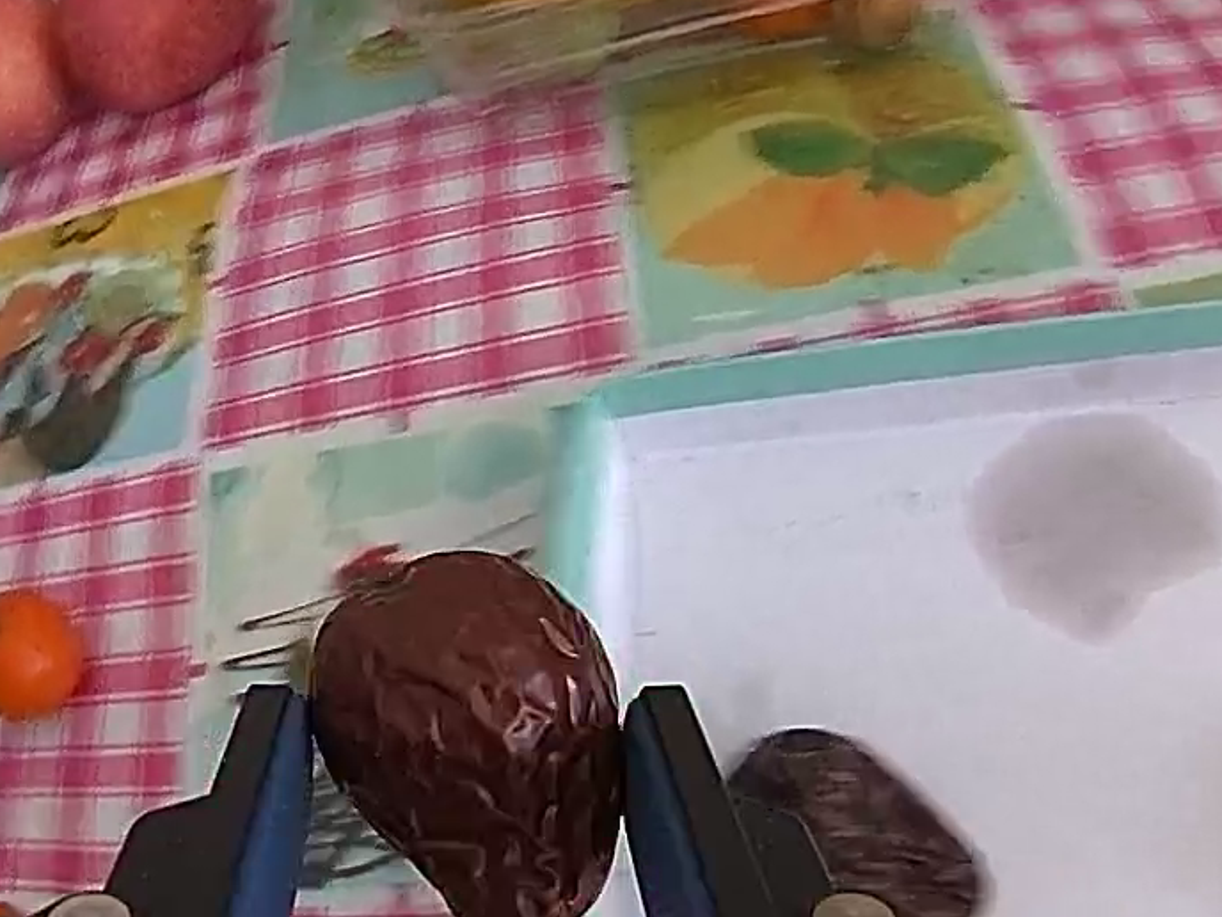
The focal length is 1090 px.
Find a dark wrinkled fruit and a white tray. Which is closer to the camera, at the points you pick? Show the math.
Dark wrinkled fruit: at (464, 695), depth: about 10.8 cm
White tray: at (761, 528), depth: about 22.8 cm
Comparison: 10.8 < 22.8
Closer to the camera: dark wrinkled fruit
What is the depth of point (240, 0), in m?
0.373
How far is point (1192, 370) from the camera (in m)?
0.197
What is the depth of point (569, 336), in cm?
26.7
